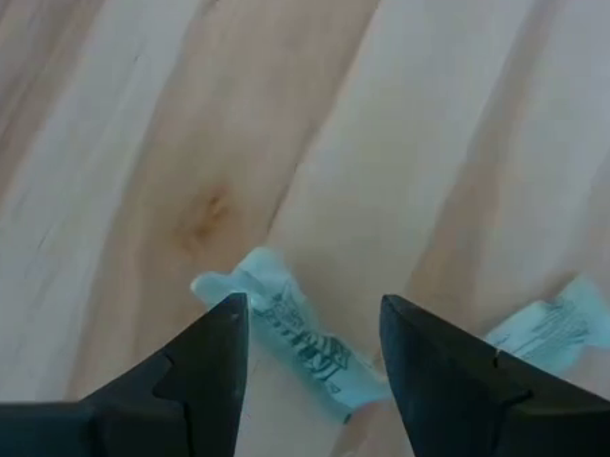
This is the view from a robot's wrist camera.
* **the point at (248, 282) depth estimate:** 0.118 m
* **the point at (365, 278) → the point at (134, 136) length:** 0.078 m
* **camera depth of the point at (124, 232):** 0.114 m
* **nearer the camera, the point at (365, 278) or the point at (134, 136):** the point at (134, 136)
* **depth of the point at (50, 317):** 0.111 m
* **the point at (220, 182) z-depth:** 0.120 m
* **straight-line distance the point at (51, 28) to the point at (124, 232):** 0.053 m
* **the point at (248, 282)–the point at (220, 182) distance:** 0.028 m
